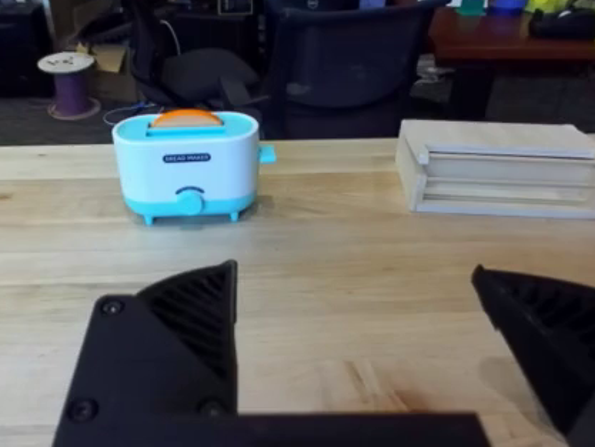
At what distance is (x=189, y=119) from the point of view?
0.494m

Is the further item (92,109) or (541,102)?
(92,109)

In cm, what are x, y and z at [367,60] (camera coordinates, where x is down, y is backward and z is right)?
(-42.4, -139.0, 17.9)

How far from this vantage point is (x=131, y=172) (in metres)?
0.455

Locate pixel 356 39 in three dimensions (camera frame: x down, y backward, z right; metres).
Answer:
(-0.465, -1.344, 0.145)

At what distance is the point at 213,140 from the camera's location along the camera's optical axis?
1.521 feet

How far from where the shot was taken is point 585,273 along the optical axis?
0.452 m

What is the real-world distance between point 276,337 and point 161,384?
0.280 metres

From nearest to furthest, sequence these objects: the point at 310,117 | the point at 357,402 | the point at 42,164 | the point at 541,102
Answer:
the point at 357,402
the point at 42,164
the point at 310,117
the point at 541,102

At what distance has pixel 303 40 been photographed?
4.286 ft

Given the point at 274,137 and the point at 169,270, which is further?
the point at 274,137

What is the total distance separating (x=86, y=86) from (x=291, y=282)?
2961 millimetres

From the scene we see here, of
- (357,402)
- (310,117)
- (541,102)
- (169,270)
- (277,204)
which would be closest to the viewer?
(357,402)

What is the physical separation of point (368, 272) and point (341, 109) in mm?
1070

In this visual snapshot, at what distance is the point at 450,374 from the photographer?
364 mm

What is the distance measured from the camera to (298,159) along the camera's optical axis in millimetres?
600

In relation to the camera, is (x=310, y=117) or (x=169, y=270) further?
(x=310, y=117)

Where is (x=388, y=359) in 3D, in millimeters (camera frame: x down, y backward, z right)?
(95, -373, 63)

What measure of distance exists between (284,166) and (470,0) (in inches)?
55.15

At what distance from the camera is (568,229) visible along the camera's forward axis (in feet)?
1.642

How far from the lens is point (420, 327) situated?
1.305 ft

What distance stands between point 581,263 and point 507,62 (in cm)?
115.8

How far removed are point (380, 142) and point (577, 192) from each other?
0.208m
